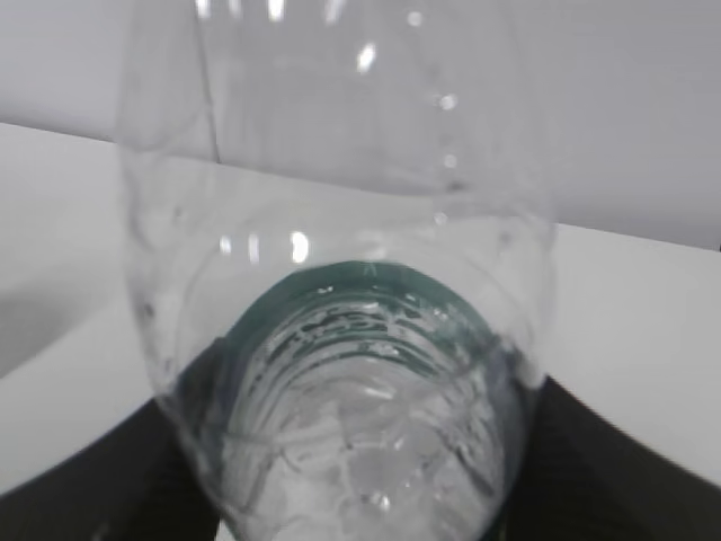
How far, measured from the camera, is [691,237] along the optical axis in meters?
0.381

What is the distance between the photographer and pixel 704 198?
1.200 feet

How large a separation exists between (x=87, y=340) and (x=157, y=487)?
274mm

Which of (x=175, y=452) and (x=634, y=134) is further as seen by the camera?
(x=634, y=134)

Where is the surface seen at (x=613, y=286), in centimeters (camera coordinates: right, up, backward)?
(14.6, -2.1, -32.4)

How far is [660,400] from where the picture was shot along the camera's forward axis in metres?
0.250

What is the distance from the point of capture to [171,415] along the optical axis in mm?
88

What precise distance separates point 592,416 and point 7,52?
61.4 cm

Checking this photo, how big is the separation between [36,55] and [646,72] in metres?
0.510

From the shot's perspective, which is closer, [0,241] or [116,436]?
[116,436]

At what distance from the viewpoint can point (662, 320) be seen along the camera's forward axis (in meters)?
0.296

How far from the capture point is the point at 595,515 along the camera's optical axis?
6.3cm

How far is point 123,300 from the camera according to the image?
341mm

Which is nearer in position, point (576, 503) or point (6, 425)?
point (576, 503)

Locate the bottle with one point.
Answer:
(349, 339)

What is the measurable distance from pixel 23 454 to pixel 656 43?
392mm

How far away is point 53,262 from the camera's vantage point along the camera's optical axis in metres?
0.383

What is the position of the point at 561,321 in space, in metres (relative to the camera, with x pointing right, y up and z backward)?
(0.108, -0.039, -0.301)
